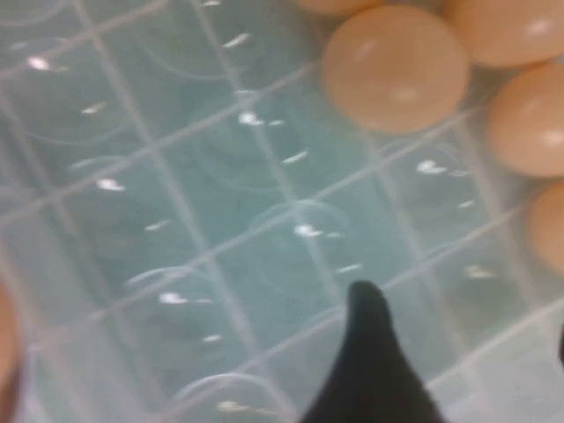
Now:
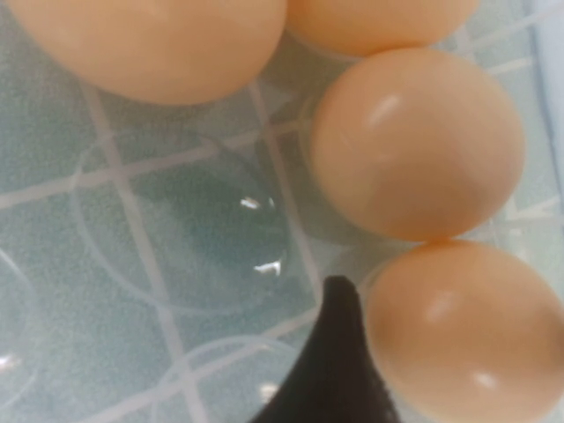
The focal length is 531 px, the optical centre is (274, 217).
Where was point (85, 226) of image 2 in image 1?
[363, 195]
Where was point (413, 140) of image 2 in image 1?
[543, 124]
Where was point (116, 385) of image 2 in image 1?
[390, 271]
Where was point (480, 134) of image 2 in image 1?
out of view
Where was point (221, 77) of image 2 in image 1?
[432, 117]
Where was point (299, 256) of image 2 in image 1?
[479, 192]
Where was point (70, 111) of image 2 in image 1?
[347, 138]
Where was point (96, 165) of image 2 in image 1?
[363, 163]
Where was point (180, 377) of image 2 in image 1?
[420, 265]
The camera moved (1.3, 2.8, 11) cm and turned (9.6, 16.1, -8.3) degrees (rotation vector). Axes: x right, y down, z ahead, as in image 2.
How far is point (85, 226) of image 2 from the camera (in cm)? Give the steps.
In image 1: (363, 195)
Lens distortion: small
With the camera's turn undone = (363, 195) rotated by (-9.6, -16.1, 8.3) degrees = (209, 287)
Disparity in x = 209 - 85 = 124 px
Pixels from centre = 209 - 274 = -65 px
Depth = (focal length * move right - pixels from centre * move ahead) / disparity = (531 * 1.3 - (-65) * 11) / 124 = (690.3 - (-715)) / 124 = 1405.3 / 124 = 11.3 cm
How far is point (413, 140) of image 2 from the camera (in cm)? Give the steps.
In image 1: (543, 124)
Lens distortion: small
With the camera's turn undone = (543, 124) rotated by (-9.6, -16.1, 8.3) degrees = (377, 244)
Disparity in y = 244 - 140 = 104 px
Pixels from centre = 244 - 217 = 27 px
Depth = (focal length * move down - pixels from centre * move ahead) / disparity = (531 * 2.8 - 27 * 11) / 104 = (1486.8 - 297) / 104 = 1189.8 / 104 = 11.4 cm
